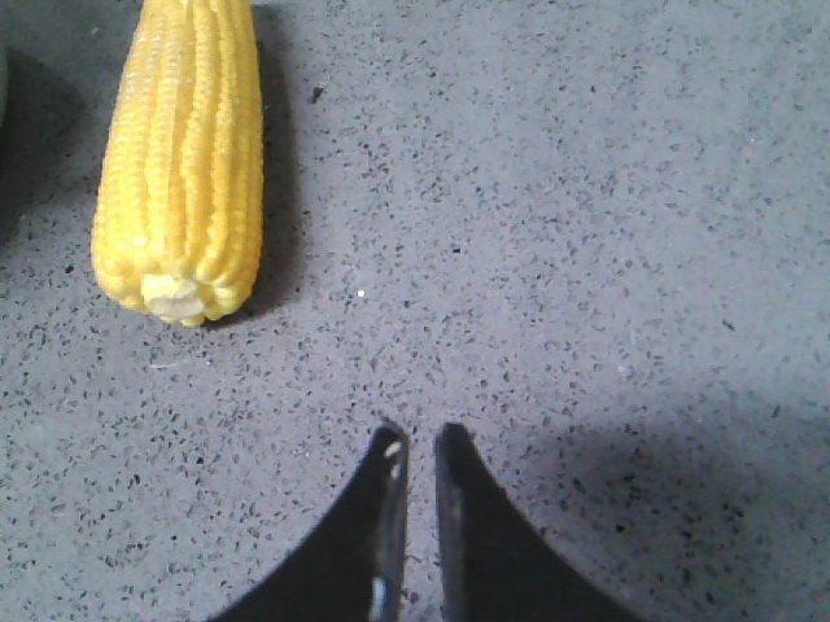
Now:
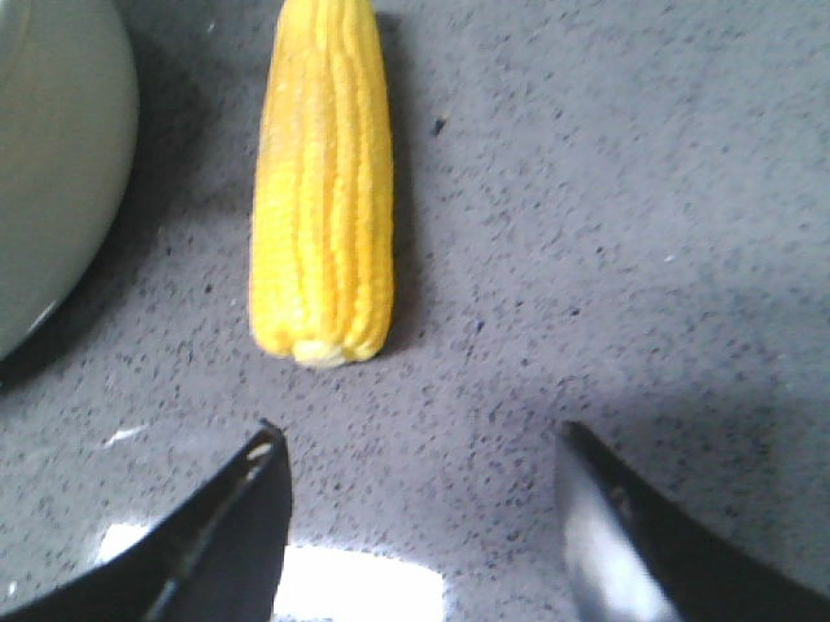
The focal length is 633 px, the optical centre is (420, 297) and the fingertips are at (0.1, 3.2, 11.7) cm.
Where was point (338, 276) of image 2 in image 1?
[188, 200]
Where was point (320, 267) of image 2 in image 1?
[167, 190]
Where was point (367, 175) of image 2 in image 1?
[227, 112]
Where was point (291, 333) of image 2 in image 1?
[134, 266]
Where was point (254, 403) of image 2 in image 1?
[110, 381]
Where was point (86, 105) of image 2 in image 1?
out of view
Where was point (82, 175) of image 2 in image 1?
out of view
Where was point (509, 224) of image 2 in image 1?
[388, 175]
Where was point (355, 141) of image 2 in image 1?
[216, 81]
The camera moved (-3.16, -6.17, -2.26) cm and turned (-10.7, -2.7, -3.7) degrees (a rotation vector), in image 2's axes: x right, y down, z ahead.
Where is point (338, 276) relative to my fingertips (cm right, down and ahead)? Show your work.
Match in image 1: (188, 200)
Lens distortion: small
With the camera's turn undone = (188, 200) rotated by (10.7, 2.7, 3.7) degrees = (222, 62)
Disparity in y = 62 - 276 = -214 px
Pixels from centre = 62 - 297 = -235 px
Depth = (focal length × move down - pixels from centre × move ahead) / disparity = (633 × (-6.17) - (-235) × (-2.26)) / (-214) = (-3905.61 - 531.1) / (-214) = -4436.71 / (-214) = 20.7 cm
Right of the camera = (x - centre x) × depth / focal length = (338 - 420) × 20.7 / 633 = -2.7 cm
Down from the camera = (y - centre y) × depth / focal length = (276 - 297) × 20.7 / 633 = -0.7 cm
Offset = (right, down, depth) - fingertips = (-2.7, -0.7, 20.7) - (0.1, 3.2, 11.7) = (-2.8, -3.9, 9.0) cm
Would the fingertips close on that exact spot? no
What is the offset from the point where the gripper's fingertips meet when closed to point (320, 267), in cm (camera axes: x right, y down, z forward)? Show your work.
Match in image 1: (167, 190)
Lens distortion: small
With the camera's turn undone = (167, 190) rotated by (10.7, 2.7, 3.7) degrees = (200, 50)
Disparity in y = 50 - 267 = -217 px
Pixels from centre = 50 - 297 = -247 px
Depth = (focal length × move down - pixels from centre × move ahead) / disparity = (633 × (-6.17) - (-247) × (-2.26)) / (-217) = (-3905.61 - 558.22) / (-217) = -4463.83 / (-217) = 20.6 cm
Right of the camera = (x - centre x) × depth / focal length = (320 - 420) × 20.6 / 633 = -3.3 cm
Down from the camera = (y - centre y) × depth / focal length = (267 - 297) × 20.6 / 633 = -1.0 cm
Offset = (right, down, depth) - fingertips = (-3.3, -1.0, 20.6) - (0.1, 3.2, 11.7) = (-3.4, -4.2, 8.9) cm
Would the fingertips close on that exact spot? no
